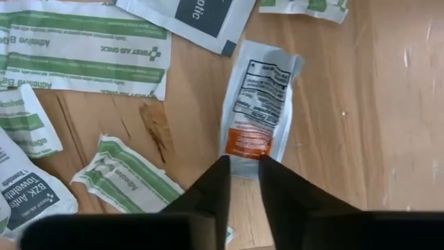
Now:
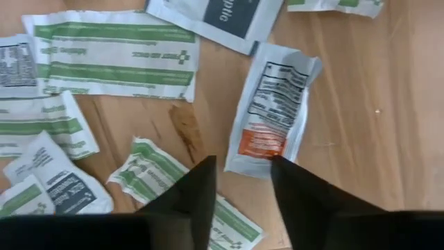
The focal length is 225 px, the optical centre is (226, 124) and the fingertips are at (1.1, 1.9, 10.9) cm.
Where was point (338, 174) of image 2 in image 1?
[307, 175]
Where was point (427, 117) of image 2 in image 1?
[387, 120]
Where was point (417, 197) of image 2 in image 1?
[379, 196]
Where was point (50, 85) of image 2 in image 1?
[8, 77]
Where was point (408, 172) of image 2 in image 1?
[370, 173]
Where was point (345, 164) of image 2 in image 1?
[313, 164]
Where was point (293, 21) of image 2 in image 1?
[264, 23]
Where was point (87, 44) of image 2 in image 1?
[49, 35]
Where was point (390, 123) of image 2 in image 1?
[356, 126]
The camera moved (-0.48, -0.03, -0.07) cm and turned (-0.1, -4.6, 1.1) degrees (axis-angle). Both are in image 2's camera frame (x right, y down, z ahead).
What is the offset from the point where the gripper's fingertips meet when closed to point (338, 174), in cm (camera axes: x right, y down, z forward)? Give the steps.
Match in image 1: (307, 175)
Lens distortion: small
Corrected for the turn = (307, 175) rotated by (0.1, 4.6, -1.1) degrees = (329, 174)
Disparity in x = 329 - 338 = -9 px, too small to triangulate
Estimated depth ≈ 10.0 cm
Right of the camera = (x - centre x) · depth / focal length = (338 - 226) · 10.0 / 225 = 5.0 cm
Down from the camera = (y - centre y) · depth / focal length = (174 - 124) · 10.0 / 225 = 2.2 cm
From the fingertips = (right, down, depth) - fingertips = (5.0, 2.2, 10.0) - (1.1, 1.9, 10.9) = (3.9, 0.3, -0.9) cm
Between the fingers? maybe
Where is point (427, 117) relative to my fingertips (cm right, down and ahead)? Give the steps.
Match in image 1: (387, 120)
Lens distortion: small
Corrected for the turn = (387, 120) rotated by (0.1, 4.6, -1.1) degrees = (416, 116)
Disparity in x = 416 - 427 = -11 px
Pixels from centre = 416 - 226 = 190 px
Depth = (focal length · move right - pixels from centre · move ahead) / disparity = (225 · (-0.48) - 190 · (-0.07)) / (-11) = (-108 - (-13.3)) / (-11) = -94.7 / (-11) = 8.6 cm
Right of the camera = (x - centre x) · depth / focal length = (427 - 226) · 8.6 / 225 = 7.7 cm
Down from the camera = (y - centre y) · depth / focal length = (117 - 124) · 8.6 / 225 = -0.3 cm
From the fingertips = (right, down, depth) - fingertips = (7.7, -0.3, 8.6) - (1.1, 1.9, 10.9) = (6.6, -2.2, -2.3) cm
Between the fingers? no
